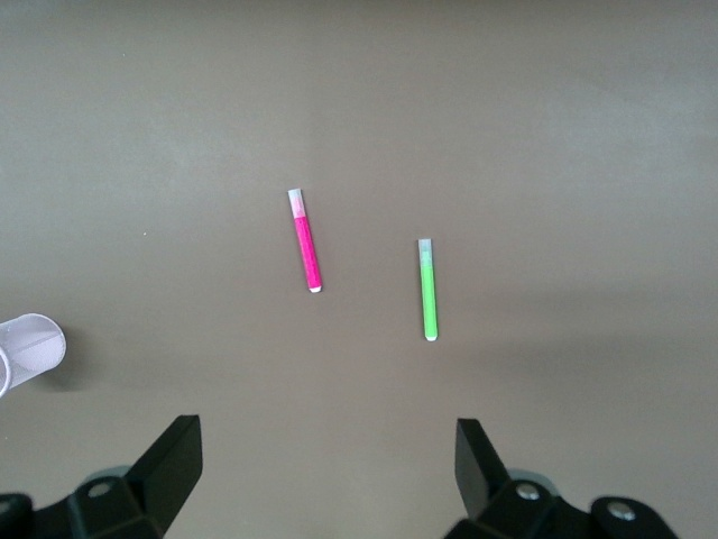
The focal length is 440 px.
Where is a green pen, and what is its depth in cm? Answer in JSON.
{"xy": [424, 244], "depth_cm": 55.4}
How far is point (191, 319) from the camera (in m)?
0.58
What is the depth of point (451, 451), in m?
0.60
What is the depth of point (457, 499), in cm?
60.6
